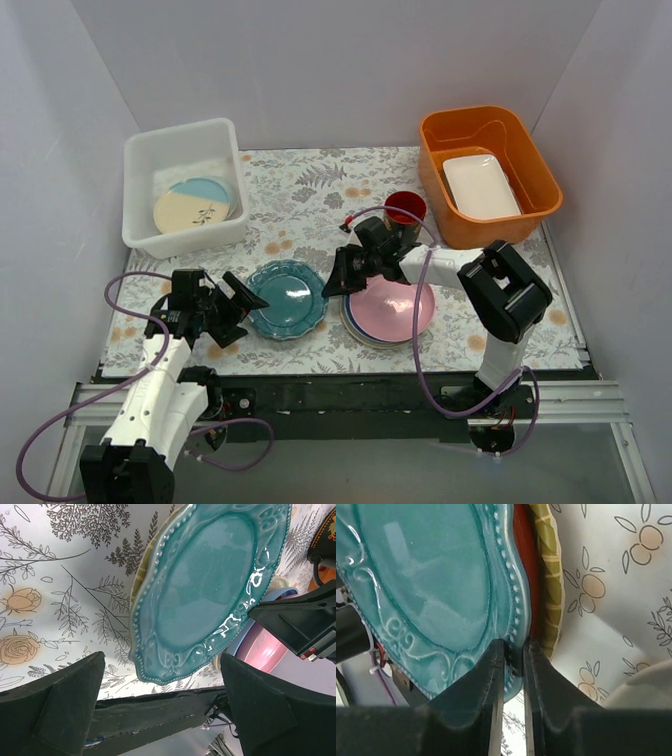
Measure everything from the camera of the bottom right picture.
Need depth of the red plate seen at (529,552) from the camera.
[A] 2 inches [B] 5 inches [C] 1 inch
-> [B] 5 inches
